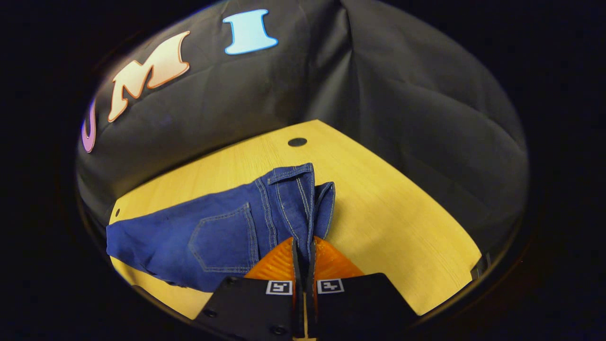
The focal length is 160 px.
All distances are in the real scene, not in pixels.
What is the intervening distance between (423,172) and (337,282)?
674 mm

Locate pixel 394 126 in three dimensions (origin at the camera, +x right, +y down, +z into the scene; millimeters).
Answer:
(390, -233, 542)

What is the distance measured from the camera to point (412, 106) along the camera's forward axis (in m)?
0.416

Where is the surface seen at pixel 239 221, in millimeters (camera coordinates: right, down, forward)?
(-99, 82, 206)

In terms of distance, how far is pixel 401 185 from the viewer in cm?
25.3

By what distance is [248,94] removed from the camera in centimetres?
40.1

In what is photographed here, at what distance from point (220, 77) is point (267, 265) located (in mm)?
541

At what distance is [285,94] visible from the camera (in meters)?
0.453

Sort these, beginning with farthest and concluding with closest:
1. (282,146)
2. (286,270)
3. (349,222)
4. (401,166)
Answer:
1. (401,166)
2. (282,146)
3. (349,222)
4. (286,270)

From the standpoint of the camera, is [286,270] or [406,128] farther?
[406,128]

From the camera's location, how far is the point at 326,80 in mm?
488

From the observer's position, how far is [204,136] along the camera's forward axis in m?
0.418

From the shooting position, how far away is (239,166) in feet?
1.235

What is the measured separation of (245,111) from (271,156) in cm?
21.7

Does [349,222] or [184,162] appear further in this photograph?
[184,162]

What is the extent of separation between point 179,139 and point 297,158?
16.45 inches

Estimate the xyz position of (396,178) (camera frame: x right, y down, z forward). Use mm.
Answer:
(191, 9, 270)

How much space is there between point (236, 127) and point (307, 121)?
0.269 m

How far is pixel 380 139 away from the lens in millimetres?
636

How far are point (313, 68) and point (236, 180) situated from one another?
1.654 feet

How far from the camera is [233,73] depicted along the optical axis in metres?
0.337

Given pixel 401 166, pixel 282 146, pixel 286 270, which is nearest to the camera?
pixel 286 270
